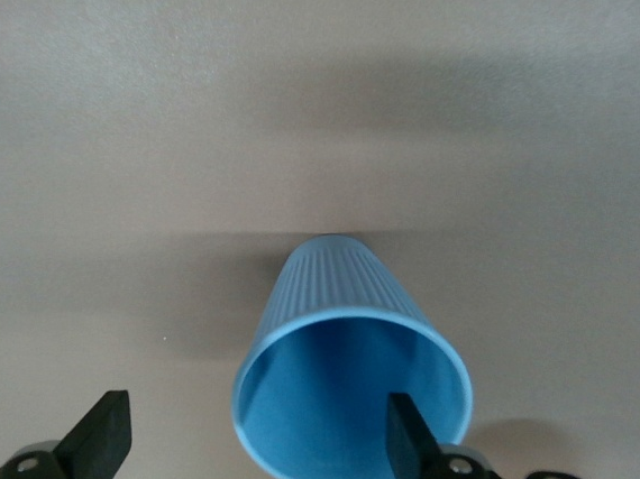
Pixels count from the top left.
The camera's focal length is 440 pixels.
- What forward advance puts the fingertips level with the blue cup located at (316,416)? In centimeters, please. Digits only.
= 3.0
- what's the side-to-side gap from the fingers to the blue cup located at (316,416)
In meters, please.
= right: 0.024
